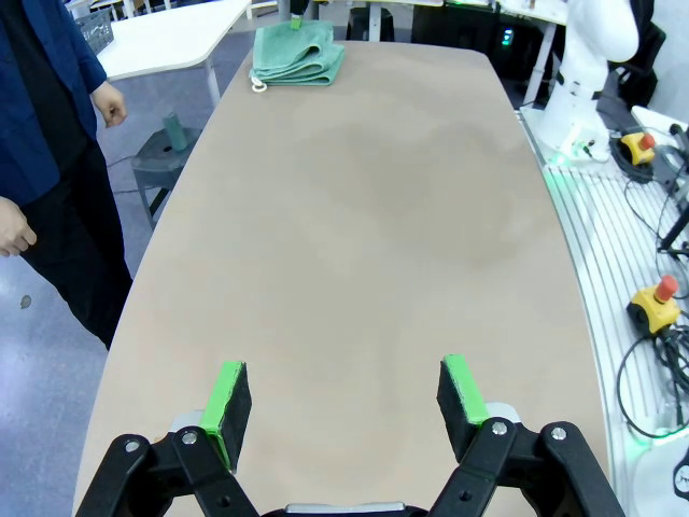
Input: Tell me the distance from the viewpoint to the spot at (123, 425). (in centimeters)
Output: 36.6 cm
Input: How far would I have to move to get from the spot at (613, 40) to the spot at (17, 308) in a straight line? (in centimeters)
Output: 239.3 cm
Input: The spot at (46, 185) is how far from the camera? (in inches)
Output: 23.1 in
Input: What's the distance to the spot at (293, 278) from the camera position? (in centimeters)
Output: 47.7 cm
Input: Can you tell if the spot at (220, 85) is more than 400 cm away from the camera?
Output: no
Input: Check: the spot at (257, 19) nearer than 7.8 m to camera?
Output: yes
